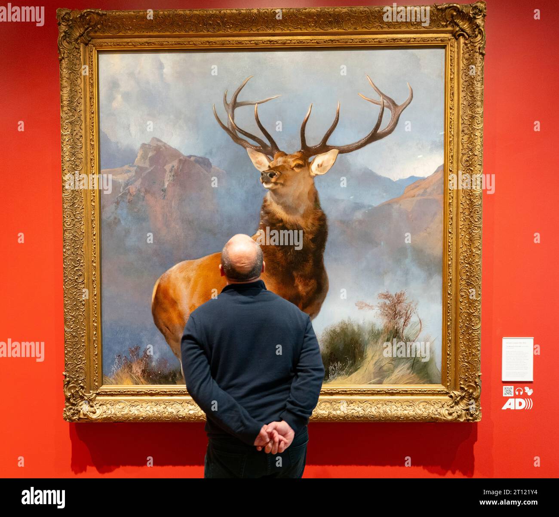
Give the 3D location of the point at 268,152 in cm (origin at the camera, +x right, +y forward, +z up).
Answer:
(-6, 232, 56)

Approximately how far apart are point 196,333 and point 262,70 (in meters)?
1.46

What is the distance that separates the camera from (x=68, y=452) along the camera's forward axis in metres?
2.42

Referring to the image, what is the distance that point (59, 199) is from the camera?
238 cm

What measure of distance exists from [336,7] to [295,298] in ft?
5.02

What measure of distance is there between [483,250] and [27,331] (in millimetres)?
2529

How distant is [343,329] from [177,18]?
185 cm

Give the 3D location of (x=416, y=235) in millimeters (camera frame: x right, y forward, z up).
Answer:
(732, 2326, 125)

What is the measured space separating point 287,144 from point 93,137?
3.37 ft

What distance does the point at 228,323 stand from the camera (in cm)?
165

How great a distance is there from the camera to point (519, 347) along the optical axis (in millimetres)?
2359

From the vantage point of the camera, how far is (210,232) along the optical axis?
2342 millimetres

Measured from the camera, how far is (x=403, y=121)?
2.31 m

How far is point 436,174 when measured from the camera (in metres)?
2.31

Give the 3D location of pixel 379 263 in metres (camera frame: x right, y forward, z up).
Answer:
(0.53, 2.33, -0.03)

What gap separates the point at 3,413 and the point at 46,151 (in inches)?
57.7

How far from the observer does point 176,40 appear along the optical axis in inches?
90.4

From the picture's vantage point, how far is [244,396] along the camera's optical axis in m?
1.64
